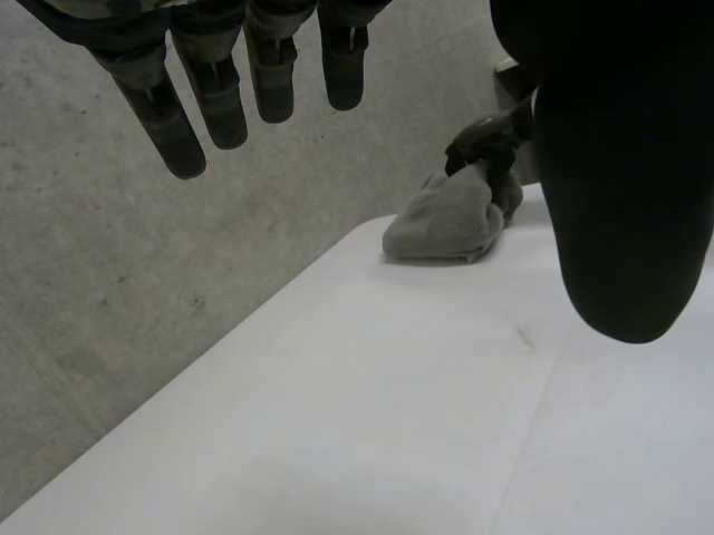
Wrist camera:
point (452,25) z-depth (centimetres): 140.2
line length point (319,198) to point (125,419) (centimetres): 53.7
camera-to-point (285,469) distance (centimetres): 37.6
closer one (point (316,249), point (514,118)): point (514,118)
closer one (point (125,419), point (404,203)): point (125,419)
